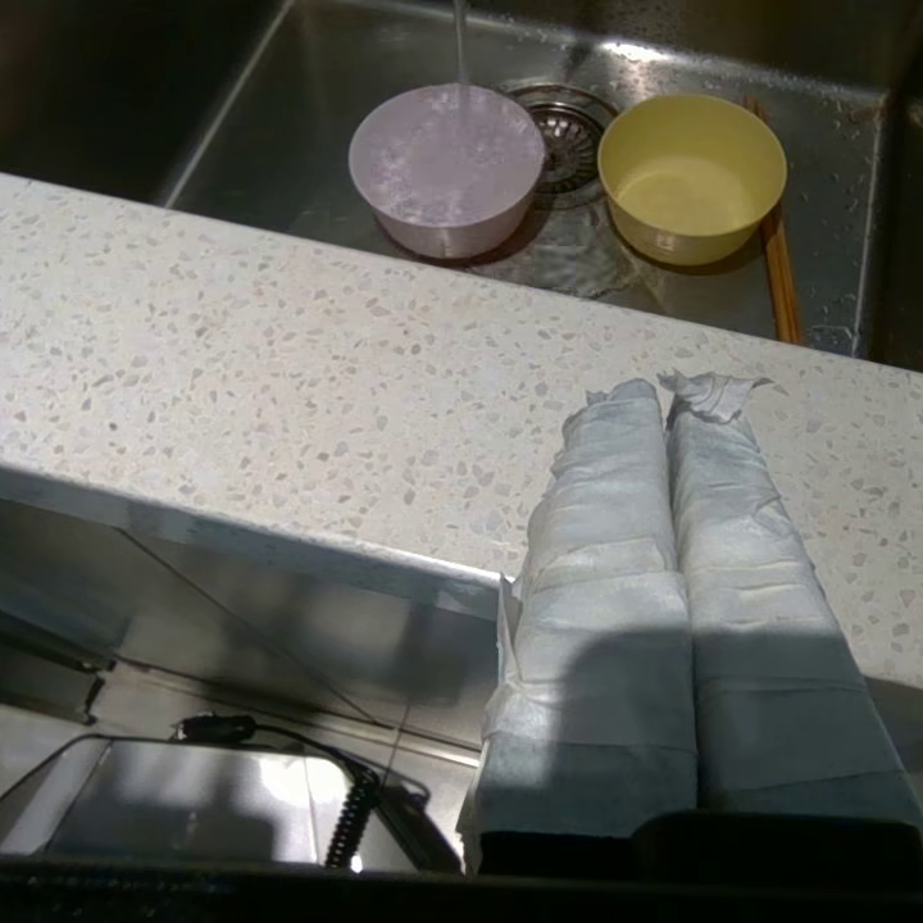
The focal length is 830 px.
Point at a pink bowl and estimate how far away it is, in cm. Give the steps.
Position in the image: (448, 168)
Opposite edges: (377, 217), (528, 114)
Span in pixels = √((528 - 377)² + (217 - 114)²) = 183 px
True span ≈ 12.1 cm
Depth = focal length × true span / span in pixels = 830 × 12.1 / 183 = 54.9 cm
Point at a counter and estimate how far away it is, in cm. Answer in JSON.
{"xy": [140, 332], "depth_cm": 24.2}
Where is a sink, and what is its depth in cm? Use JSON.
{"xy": [294, 104], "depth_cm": 60.1}
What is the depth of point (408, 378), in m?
0.238
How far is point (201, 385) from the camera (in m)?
0.235
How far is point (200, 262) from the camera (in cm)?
25.4
